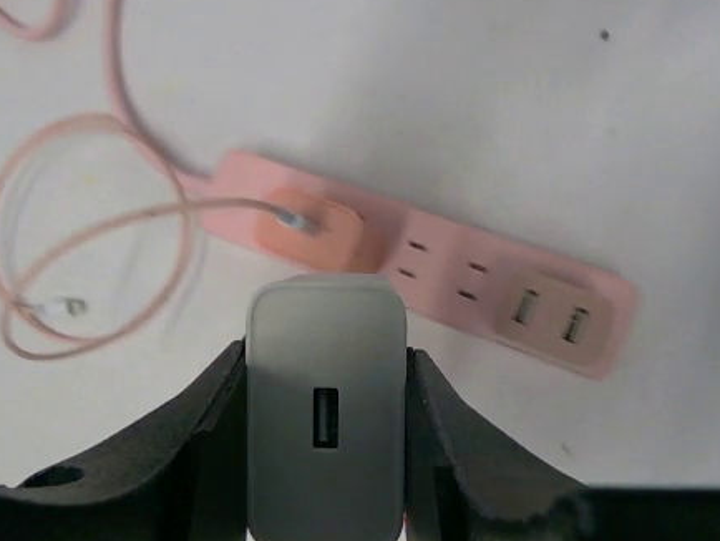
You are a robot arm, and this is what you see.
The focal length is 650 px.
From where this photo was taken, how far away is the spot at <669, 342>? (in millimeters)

280 millimeters.

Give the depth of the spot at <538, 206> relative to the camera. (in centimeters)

30.4 centimeters.

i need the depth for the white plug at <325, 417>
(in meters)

0.127 meters.

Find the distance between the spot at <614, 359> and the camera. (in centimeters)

26.0 centimeters.

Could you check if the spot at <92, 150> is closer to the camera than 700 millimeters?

Yep.

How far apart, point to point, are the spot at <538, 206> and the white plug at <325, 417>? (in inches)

8.2 inches.

